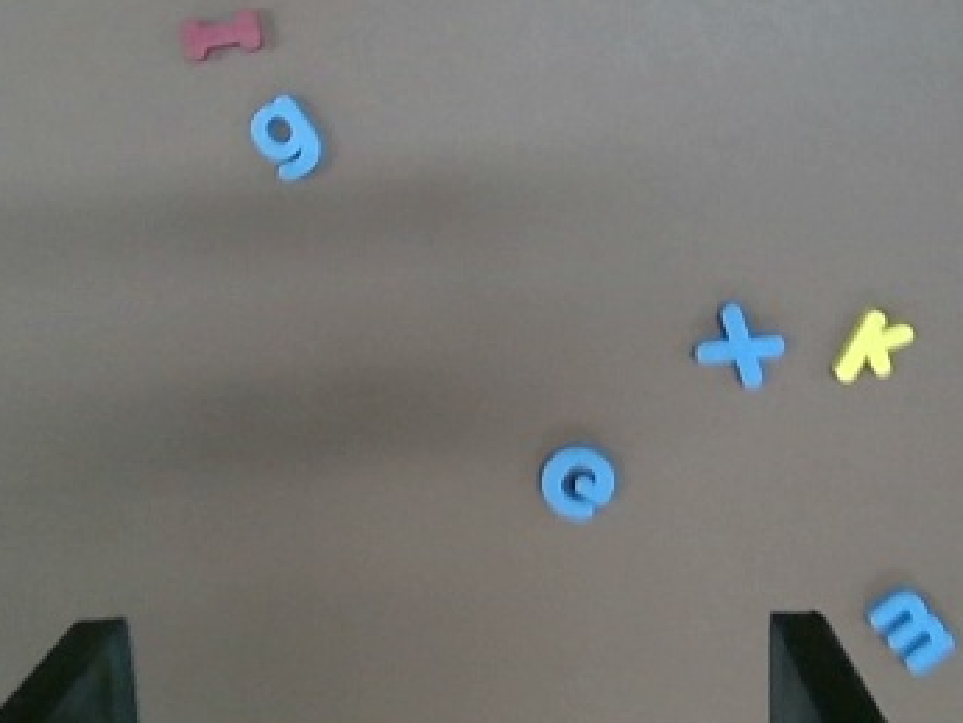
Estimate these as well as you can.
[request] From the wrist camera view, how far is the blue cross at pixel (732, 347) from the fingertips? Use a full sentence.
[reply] The blue cross at pixel (732, 347) lies roughly 0.321 meters from the fingertips.
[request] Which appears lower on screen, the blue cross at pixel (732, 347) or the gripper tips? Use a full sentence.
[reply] In the picture, the gripper tips appear lower than the blue cross at pixel (732, 347).
